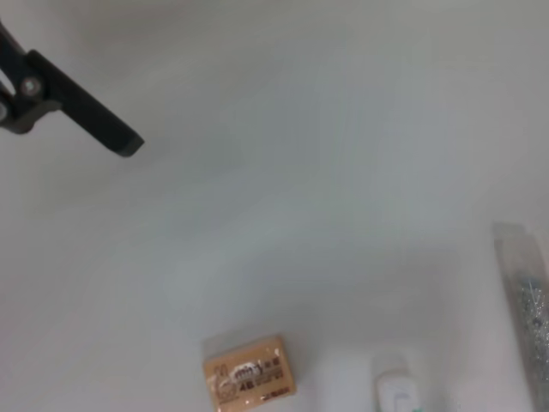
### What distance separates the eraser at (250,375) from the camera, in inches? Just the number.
7.8

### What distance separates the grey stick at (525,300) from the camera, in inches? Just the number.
8.3

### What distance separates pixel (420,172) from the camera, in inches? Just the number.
8.7

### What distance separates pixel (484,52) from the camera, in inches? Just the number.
9.0

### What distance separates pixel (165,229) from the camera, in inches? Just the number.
8.6

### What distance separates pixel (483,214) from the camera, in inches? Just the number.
8.6

